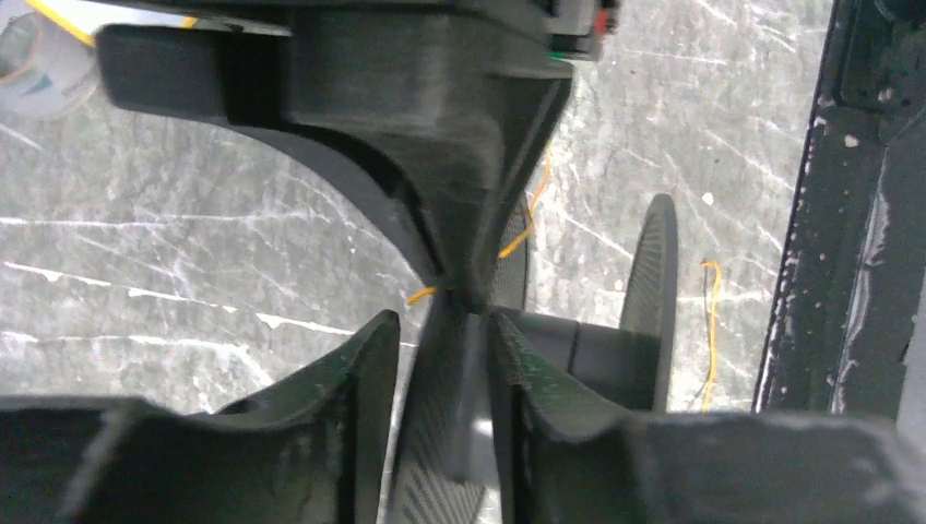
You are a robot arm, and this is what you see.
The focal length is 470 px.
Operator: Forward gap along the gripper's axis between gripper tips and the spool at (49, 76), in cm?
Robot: 26.3
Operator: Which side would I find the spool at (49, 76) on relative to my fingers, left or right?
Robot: left
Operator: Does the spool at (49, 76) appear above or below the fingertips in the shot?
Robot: above
